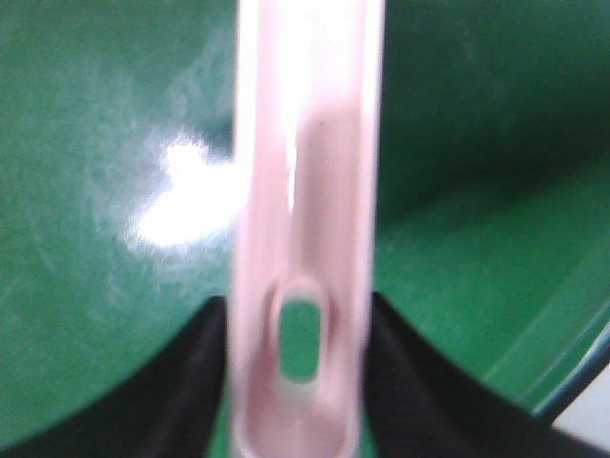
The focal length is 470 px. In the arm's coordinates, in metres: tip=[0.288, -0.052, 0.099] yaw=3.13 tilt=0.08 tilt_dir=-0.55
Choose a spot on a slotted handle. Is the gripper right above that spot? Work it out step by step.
Slotted handle: pixel (305, 238)
Spot straight below the gripper: (294, 325)
Error right in the picture ~ 0.002 m
Error up in the picture ~ 0.020 m
Picture right, in the arm's axes = (cos(yaw), sin(yaw)) = (cos(3.13), sin(3.13)) = (-1.000, 0.012)
Picture up, in the arm's axes = (-sin(yaw), cos(yaw)) = (-0.012, -1.000)
Move = error right * picture right + error up * picture up = 0.002 * (-1.000, 0.012) + 0.020 * (-0.012, -1.000) = (-0.002, -0.020) m
Target = tip + move = (0.288, -0.052) + (-0.002, -0.020) = (0.286, -0.072) m
Distance to move = sqrt((-0.002)**2 + (-0.020)**2) = 0.02010 m
Lined up (within 0.02 m)? 0.02010 >= 0.02, so no
